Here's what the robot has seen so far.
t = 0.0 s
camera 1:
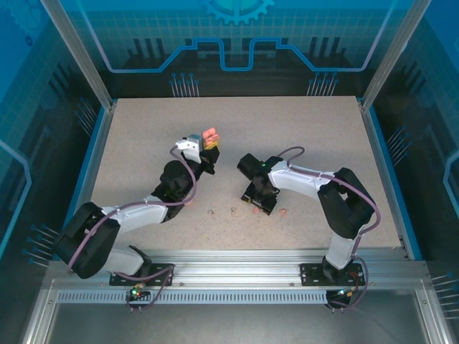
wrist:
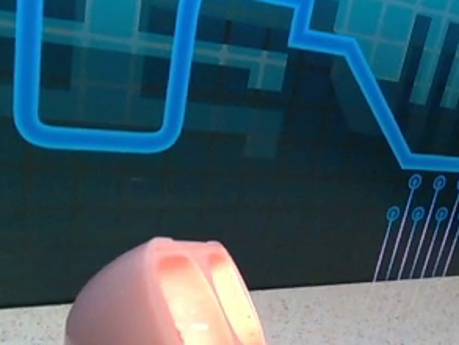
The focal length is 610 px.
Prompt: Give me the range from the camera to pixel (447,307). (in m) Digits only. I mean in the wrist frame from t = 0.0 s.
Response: 0.658

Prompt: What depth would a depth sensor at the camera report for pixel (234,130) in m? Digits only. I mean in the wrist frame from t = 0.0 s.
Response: 0.560

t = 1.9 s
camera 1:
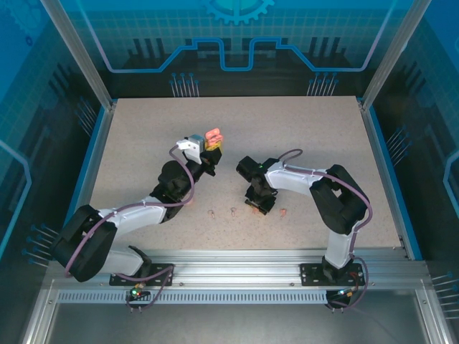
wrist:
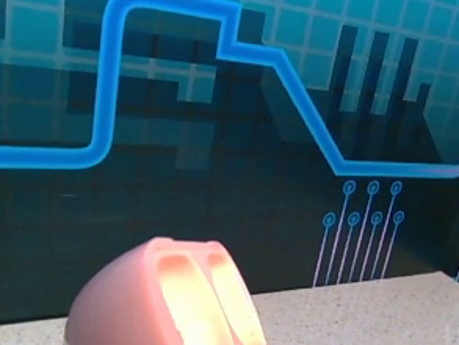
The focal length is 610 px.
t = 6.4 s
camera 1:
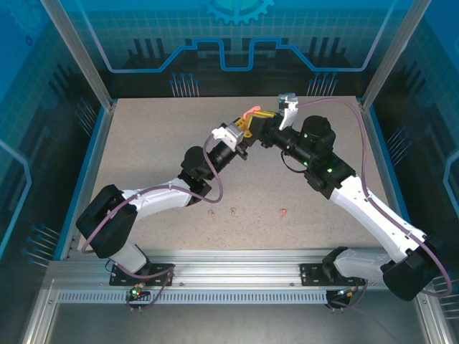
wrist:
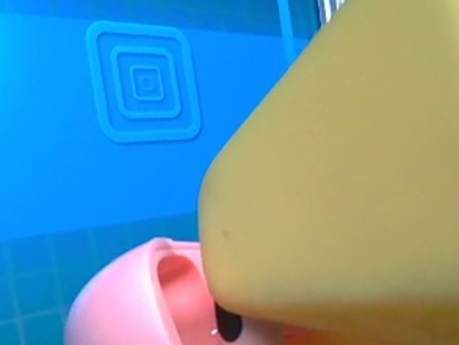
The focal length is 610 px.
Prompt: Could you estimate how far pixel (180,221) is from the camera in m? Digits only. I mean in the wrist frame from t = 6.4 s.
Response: 0.631

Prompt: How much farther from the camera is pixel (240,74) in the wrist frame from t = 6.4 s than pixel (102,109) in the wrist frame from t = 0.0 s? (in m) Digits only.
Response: 0.195

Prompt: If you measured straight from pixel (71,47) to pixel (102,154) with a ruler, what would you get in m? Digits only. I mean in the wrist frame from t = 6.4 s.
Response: 0.099

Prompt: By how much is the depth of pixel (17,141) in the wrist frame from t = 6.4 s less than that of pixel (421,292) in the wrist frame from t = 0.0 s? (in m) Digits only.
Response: 0.141

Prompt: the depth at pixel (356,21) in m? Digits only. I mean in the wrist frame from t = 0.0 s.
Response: 0.568

